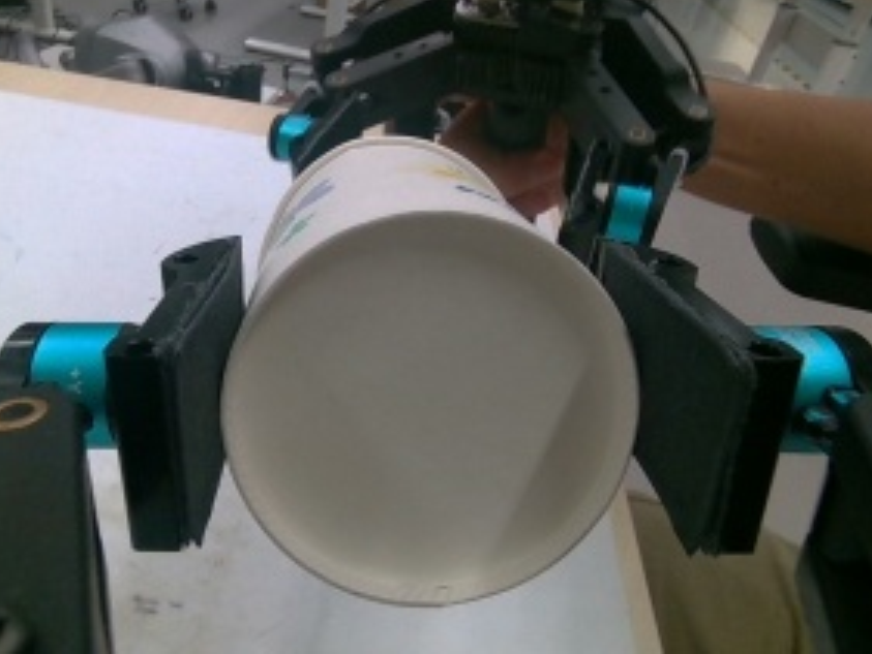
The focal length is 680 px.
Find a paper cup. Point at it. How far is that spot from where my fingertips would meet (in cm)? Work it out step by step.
Where the fingertips would meet: pixel (422, 318), depth ≈ 11.2 cm
Paper cup: pixel (429, 392), depth ≈ 8.4 cm
Ahead = object depth - fingertip depth = 8.4 - 11.2 = -2.8 cm
Right of the fingertips ≈ -0.2 cm
Down from the fingertips ≈ 0.8 cm
Straight-line distance = √(ahead² + right² + down²) = √((-2.8)² + (-0.2)² + 0.8²) = 2.9 cm
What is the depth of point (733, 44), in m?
3.721
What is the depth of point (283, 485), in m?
0.085
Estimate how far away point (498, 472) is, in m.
0.086
